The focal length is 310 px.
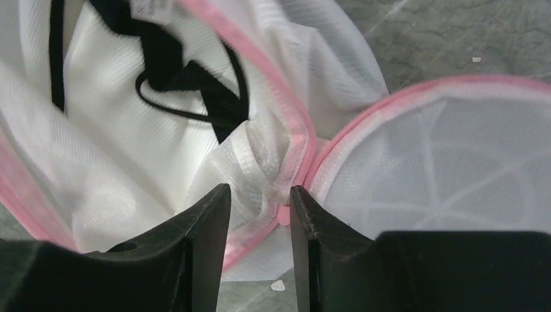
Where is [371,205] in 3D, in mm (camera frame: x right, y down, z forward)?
(52, 27, 169)

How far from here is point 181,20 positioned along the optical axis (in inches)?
6.25

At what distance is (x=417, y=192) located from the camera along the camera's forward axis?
0.552 ft

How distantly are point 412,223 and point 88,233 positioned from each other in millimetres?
182

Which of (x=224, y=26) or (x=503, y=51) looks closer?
(x=224, y=26)

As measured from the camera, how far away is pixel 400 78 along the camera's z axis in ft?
0.562

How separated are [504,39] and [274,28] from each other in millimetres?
121

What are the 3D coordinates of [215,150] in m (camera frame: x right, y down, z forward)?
(-0.031, -0.003, 0.159)

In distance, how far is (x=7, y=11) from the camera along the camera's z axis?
5.98 inches

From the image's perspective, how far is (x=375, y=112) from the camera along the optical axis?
5.54 inches

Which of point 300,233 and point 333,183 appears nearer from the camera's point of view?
point 300,233

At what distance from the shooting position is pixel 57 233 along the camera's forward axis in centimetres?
16.5

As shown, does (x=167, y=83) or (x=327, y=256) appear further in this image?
(x=167, y=83)

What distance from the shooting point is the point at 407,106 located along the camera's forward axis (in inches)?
5.50

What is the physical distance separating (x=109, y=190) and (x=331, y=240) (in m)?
0.137

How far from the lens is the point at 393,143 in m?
0.152

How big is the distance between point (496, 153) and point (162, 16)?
18.7 centimetres

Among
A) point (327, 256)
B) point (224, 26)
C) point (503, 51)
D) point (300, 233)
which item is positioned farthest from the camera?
point (503, 51)

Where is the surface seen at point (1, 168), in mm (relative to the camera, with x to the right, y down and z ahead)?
(-135, 6, 150)

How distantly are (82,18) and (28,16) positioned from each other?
0.079ft

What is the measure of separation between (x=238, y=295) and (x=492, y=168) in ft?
0.581

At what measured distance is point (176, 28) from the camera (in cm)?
16.0

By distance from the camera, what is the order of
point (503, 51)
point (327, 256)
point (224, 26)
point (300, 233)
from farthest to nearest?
point (503, 51) > point (224, 26) > point (300, 233) > point (327, 256)
